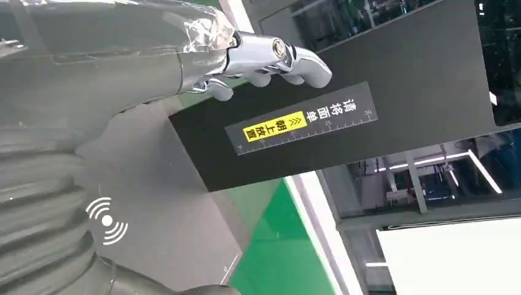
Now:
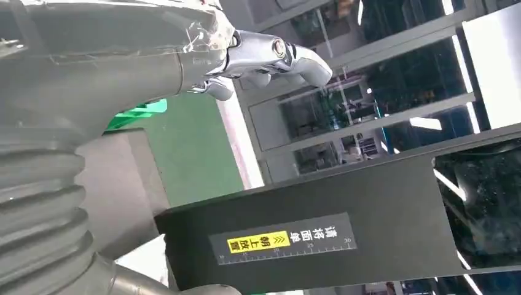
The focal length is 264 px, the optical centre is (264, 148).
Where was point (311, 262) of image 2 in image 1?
[330, 140]
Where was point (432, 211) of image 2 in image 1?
[467, 63]
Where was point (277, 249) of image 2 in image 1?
[294, 132]
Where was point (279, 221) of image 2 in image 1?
[293, 102]
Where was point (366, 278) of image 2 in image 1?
[388, 149]
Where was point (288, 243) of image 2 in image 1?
[305, 124]
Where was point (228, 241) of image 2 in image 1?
[244, 130]
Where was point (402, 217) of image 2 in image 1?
[431, 76]
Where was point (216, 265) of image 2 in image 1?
[234, 157]
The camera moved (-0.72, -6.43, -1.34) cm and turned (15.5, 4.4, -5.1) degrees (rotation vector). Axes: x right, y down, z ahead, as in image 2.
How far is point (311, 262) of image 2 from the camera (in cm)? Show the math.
Same point in image 1: (330, 140)
Lens distortion: small
Without the rotation = (330, 140) rotated by (-15.5, -4.4, 5.1) degrees = (308, 217)
Disparity in y = 217 − 262 = -45 px
Pixels from centre = 217 − 148 = 69 px
Depth = (focal length × move down − pixels from centre × move ahead) / disparity = (264 × (-6.43) − 69 × (-1.34)) / (-45) = (-1697.52 − (-92.46)) / (-45) = -1605.06 / (-45) = 35.7 cm
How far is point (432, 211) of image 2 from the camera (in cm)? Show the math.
Same point in image 1: (467, 63)
Lens distortion: small
Without the rotation = (467, 63) rotated by (-15.5, -4.4, 5.1) degrees = (433, 155)
Disparity in y = 155 − 211 = -56 px
Pixels from centre = 155 − 148 = 7 px
Depth = (focal length × move down − pixels from centre × move ahead) / disparity = (264 × (-6.43) − 7 × (-1.34)) / (-56) = (-1697.52 − (-9.38)) / (-56) = -1688.14 / (-56) = 30.1 cm
